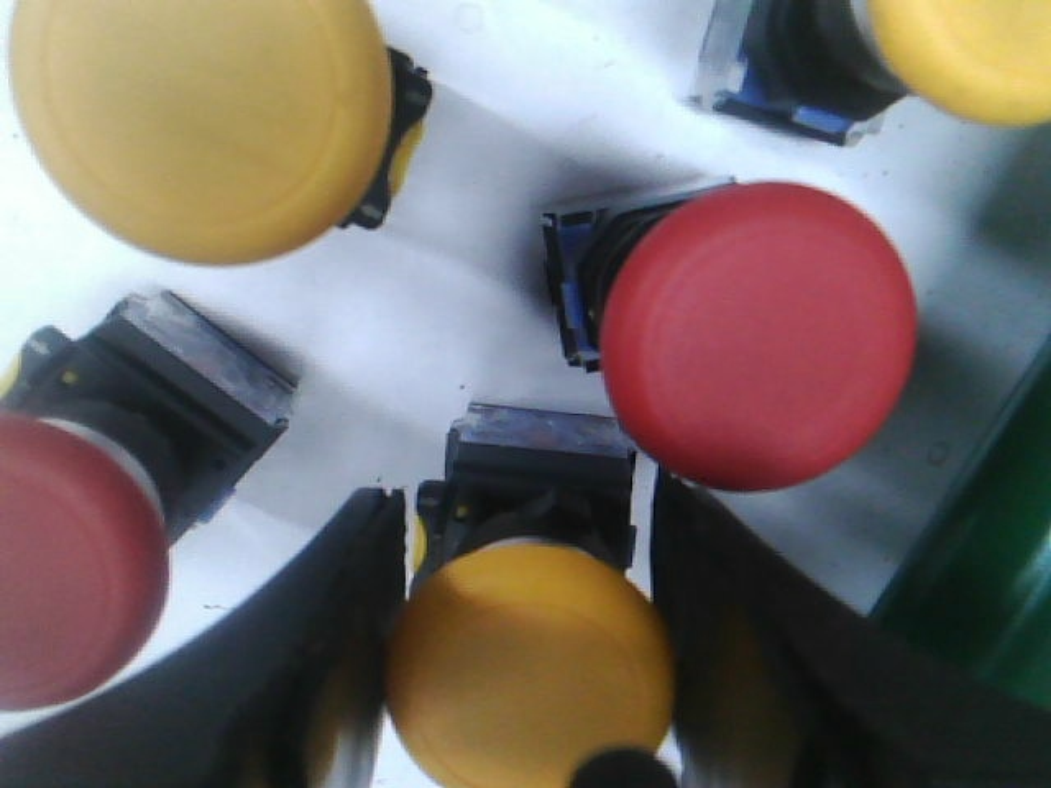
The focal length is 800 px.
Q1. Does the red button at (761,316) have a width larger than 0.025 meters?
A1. yes

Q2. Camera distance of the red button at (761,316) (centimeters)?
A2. 9.3

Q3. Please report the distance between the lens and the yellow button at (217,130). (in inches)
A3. 3.3

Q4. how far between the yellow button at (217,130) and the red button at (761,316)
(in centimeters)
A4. 6.3

